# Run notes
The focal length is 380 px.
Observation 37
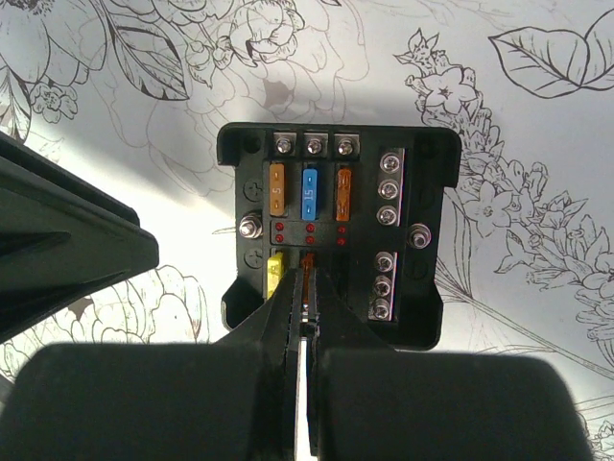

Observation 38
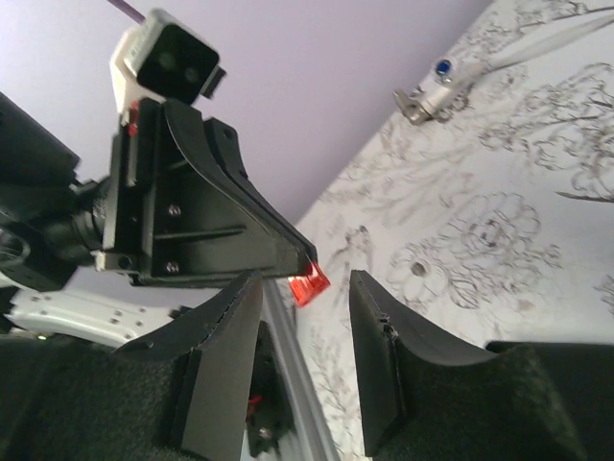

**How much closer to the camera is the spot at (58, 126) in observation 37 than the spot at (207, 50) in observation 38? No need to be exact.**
5 centimetres.

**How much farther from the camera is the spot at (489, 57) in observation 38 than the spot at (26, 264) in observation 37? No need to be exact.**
46 centimetres.

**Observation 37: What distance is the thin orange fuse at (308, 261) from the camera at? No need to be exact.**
15 centimetres.

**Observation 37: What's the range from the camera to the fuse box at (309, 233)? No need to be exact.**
15 centimetres.

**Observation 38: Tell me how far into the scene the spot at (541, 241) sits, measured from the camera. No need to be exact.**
34 centimetres.

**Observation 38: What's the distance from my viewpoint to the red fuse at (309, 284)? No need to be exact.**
16 centimetres.

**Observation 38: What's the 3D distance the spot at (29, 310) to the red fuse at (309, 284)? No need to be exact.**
41 centimetres.

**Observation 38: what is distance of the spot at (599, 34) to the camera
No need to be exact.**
43 centimetres.

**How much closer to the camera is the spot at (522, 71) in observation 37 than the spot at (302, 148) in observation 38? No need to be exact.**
56 centimetres.

